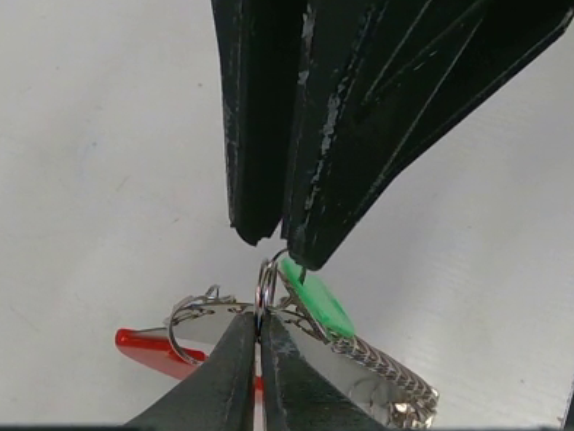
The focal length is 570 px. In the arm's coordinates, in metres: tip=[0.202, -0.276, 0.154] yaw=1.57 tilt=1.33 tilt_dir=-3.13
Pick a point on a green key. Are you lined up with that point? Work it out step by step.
Green key: pixel (324, 306)
Where the gripper would land if it went straight down: (285, 422)
Offset right in the image ≈ 0.018 m
Offset up in the image ≈ 0.015 m
Image right, in the arm's axes = (cos(yaw), sin(yaw)) = (cos(1.57), sin(1.57)) = (0.001, 1.000)
Image up, in the arm's axes = (-sin(yaw), cos(yaw)) = (-1.000, 0.001)
Move = offset right × image right + offset up × image up = 0.018 × (0.001, 1.000) + 0.015 × (-1.000, 0.001) = (-0.015, 0.018) m
Goal = tip + move = (0.202, -0.276) + (-0.015, 0.018) = (0.187, -0.258) m
Distance to move = √((-0.015)² + 0.018²) = 0.023 m
Lined up (within 0.02 m)? 0.023 ≥ 0.02, so no
